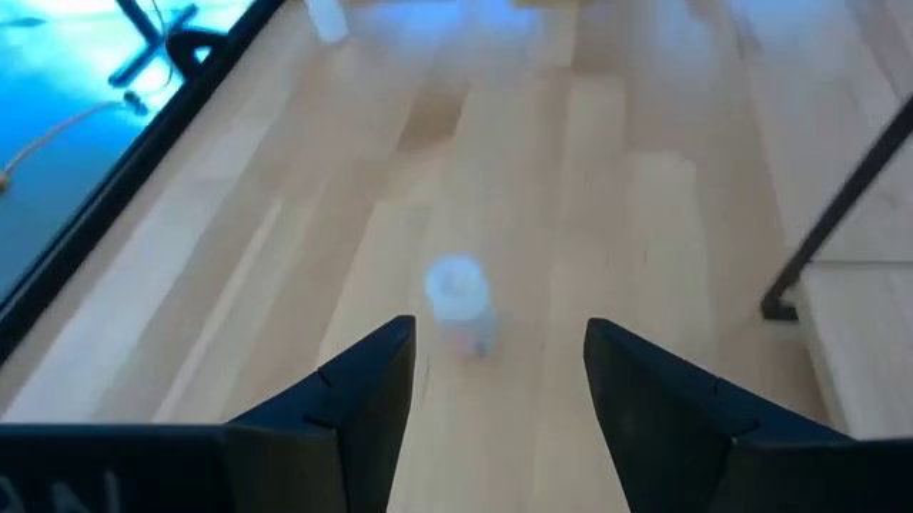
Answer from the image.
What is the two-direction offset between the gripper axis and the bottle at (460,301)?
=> 1.1 centimeters left and 5.0 centimeters down
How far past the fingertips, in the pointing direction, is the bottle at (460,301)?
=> 12.9 centimeters
